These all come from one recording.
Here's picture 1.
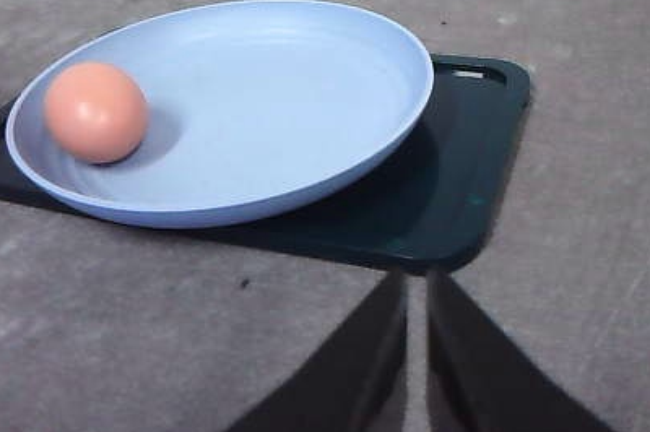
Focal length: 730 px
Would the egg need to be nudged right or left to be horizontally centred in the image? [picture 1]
right

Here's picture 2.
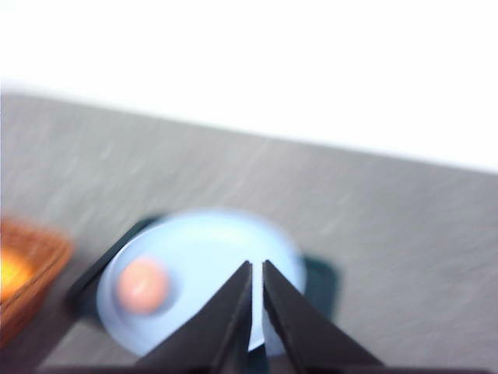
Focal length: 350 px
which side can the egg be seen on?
left

